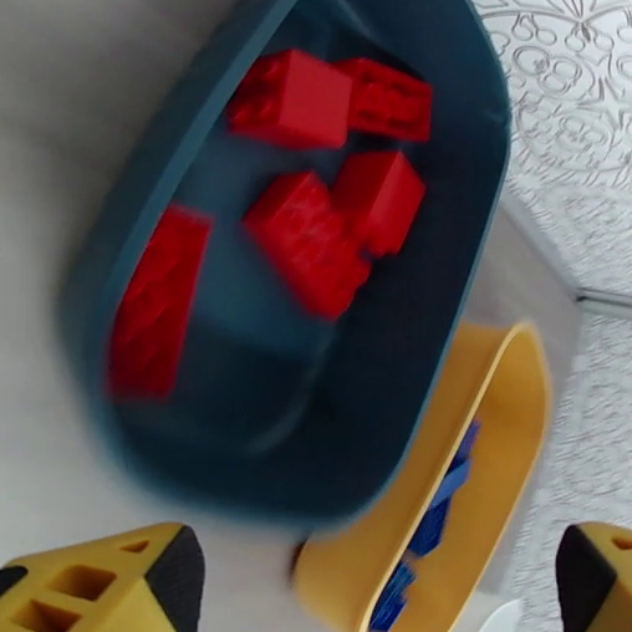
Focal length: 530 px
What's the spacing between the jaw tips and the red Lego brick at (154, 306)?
Looks like 11.5 centimetres.
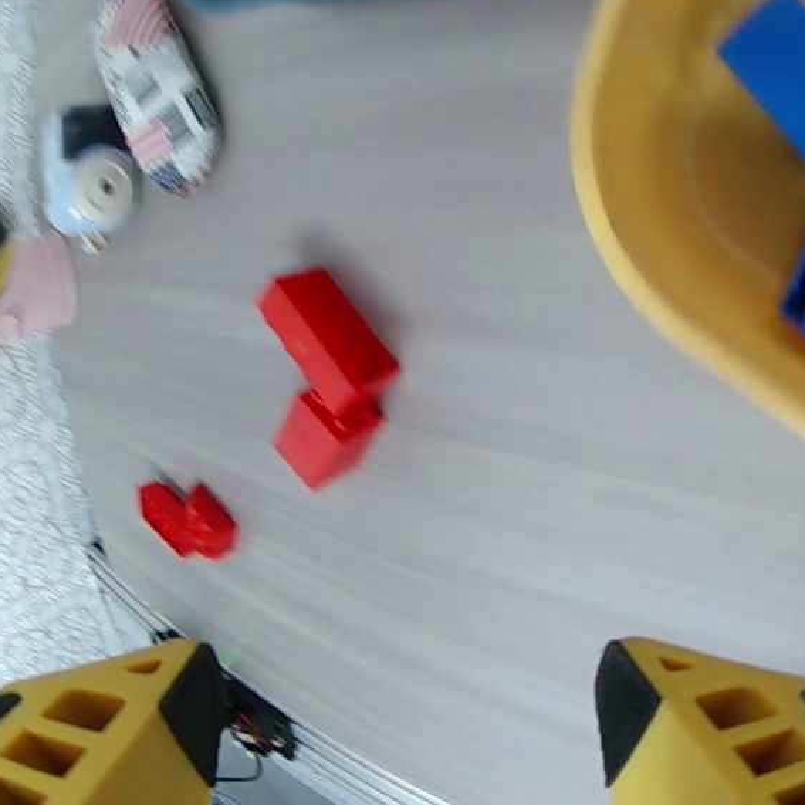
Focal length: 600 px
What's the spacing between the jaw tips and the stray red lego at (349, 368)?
Looks like 16.8 centimetres.
